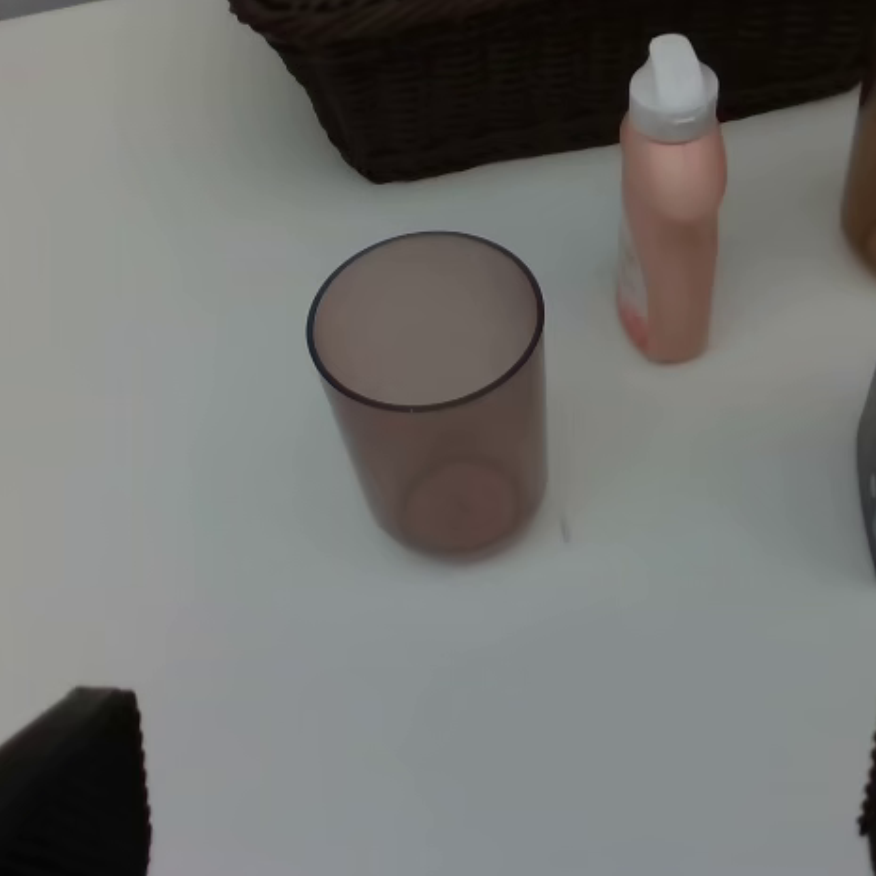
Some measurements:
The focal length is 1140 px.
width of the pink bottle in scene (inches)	1.3
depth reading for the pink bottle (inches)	15.1
